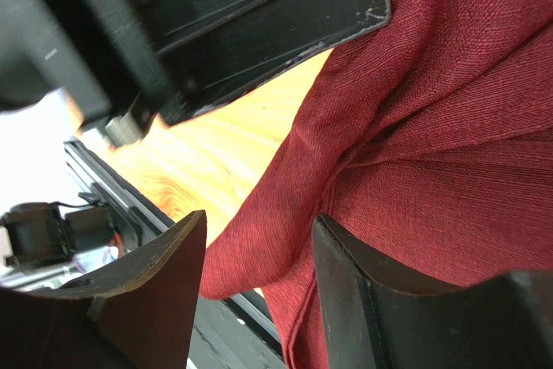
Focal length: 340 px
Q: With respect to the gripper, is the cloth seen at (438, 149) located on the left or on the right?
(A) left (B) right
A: B
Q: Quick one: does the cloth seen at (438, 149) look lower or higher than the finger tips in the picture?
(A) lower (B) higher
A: B
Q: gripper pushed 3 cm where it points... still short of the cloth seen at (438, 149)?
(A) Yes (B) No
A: B
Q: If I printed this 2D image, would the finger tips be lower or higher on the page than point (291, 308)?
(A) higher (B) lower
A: A
